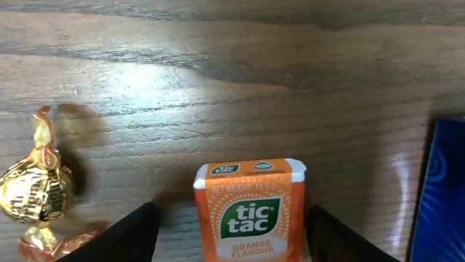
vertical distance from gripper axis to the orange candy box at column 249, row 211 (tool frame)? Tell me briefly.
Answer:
A correction of 0.5in up.
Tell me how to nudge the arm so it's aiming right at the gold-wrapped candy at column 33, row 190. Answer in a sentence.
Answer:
Move 2.7in to the left and 0.7in up to align with the gold-wrapped candy at column 33, row 190.
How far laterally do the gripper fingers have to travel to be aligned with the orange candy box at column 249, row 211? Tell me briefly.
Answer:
About 0.3in to the right, I think.
